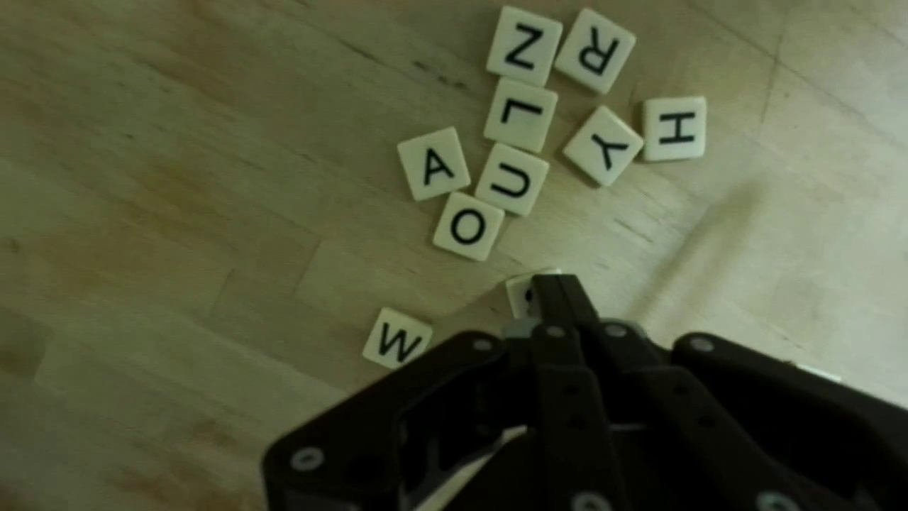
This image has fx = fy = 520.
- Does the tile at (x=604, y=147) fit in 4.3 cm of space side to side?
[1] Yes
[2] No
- [1] Yes
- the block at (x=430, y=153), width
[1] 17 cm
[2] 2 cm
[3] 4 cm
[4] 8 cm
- [2] 2 cm
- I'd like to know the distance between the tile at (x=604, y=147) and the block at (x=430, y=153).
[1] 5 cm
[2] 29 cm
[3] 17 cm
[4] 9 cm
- [1] 5 cm
